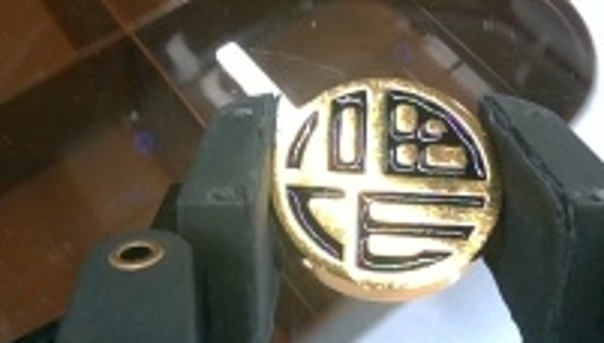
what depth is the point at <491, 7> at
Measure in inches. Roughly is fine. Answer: ~10 in
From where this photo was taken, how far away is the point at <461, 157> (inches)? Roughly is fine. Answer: ~4 in
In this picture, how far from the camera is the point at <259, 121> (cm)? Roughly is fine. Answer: ~9 cm
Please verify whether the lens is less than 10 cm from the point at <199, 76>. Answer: nope
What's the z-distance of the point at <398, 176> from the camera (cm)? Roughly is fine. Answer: ~9 cm
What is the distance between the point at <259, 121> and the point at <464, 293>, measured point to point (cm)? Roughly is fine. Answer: ~17 cm
